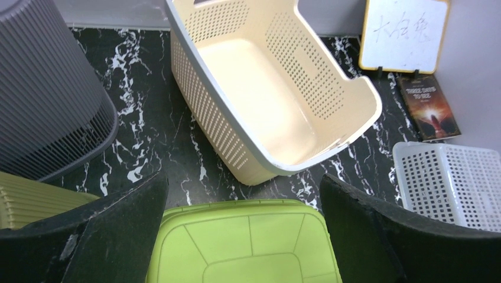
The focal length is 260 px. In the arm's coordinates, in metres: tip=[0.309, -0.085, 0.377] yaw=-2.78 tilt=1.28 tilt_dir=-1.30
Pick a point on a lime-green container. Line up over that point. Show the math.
Lime-green container: at (242, 241)
Where the gripper would land: (188, 221)
Offset right in the picture ≈ 0.088 m
Offset up in the picture ≈ -0.028 m
Picture right, in the arm's axes = (cos(yaw), sin(yaw)) = (cos(-2.78), sin(-2.78)) = (-0.935, -0.354)
Picture up, in the arm's axes = (-sin(yaw), cos(yaw)) = (0.354, -0.935)
Move = offset right × picture right + offset up × picture up = 0.088 × (-0.935, -0.354) + (-0.028) × (0.354, -0.935) = (-0.092, -0.005) m
Target = tip + move = (0.309, -0.085) + (-0.092, -0.005) = (0.217, -0.090) m
Distance to move = √((-0.092)² + (-0.005)²) = 0.092 m
Lined up already (within 0.02 m)? 0.092 ≥ 0.02, so no
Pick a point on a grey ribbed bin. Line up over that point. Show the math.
Grey ribbed bin: at (58, 111)
Where the gripper would land: (188, 221)
Offset right in the picture ≈ -0.183 m
Offset up in the picture ≈ 0.117 m
Picture right, in the arm's axes = (cos(yaw), sin(yaw)) = (cos(-2.78), sin(-2.78)) = (-0.935, -0.354)
Picture up, in the arm's axes = (-sin(yaw), cos(yaw)) = (0.354, -0.935)
Move = offset right × picture right + offset up × picture up = -0.183 × (-0.935, -0.354) + 0.117 × (0.354, -0.935) = (0.213, -0.045) m
Target = tip + move = (0.309, -0.085) + (0.213, -0.045) = (0.522, -0.130) m
Distance to move = √(0.213² + (-0.045)²) = 0.218 m
Lined up already (within 0.02 m)? 0.218 ≥ 0.02, so no
